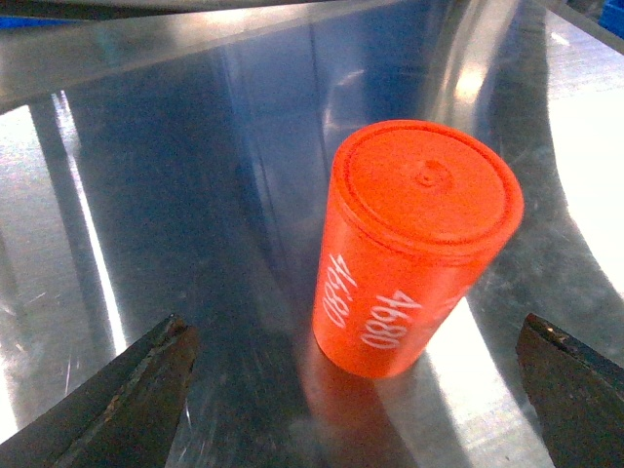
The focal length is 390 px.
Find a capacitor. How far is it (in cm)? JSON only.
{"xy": [414, 249], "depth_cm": 8.7}
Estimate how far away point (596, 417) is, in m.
0.07
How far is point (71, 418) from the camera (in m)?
0.07
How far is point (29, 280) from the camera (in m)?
0.18
